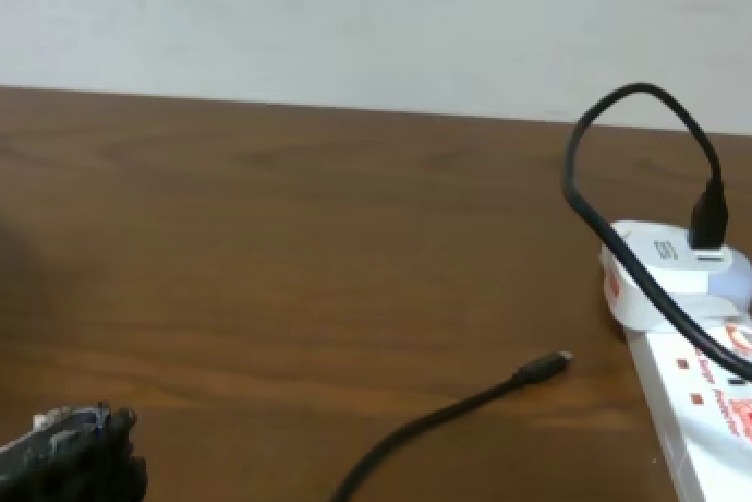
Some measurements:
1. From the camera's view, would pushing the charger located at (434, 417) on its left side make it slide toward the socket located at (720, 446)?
Yes
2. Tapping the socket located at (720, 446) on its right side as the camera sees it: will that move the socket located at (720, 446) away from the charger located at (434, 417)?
No
